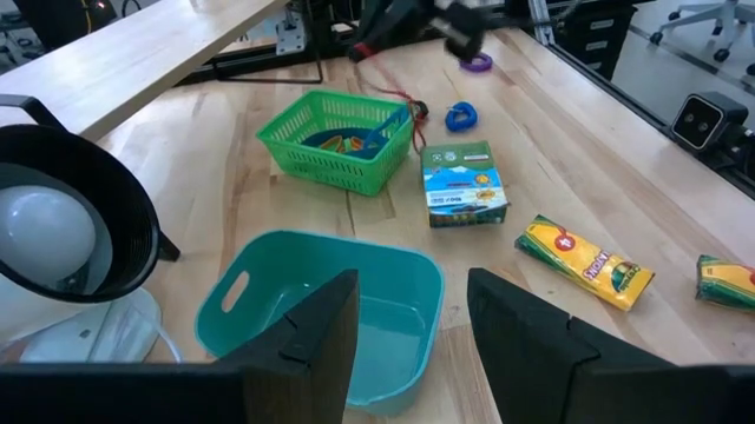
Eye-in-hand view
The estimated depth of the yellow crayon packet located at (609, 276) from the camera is 28.2 cm.
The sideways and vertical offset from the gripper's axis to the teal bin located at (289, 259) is 8.4 cm left and 8.3 cm down.
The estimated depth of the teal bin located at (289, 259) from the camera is 30.7 cm.
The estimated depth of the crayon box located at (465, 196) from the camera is 35.1 cm.
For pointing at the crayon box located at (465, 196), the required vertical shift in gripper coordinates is down.
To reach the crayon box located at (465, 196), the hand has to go right.
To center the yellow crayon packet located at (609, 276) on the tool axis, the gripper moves 16.0 cm right and 8.4 cm down.
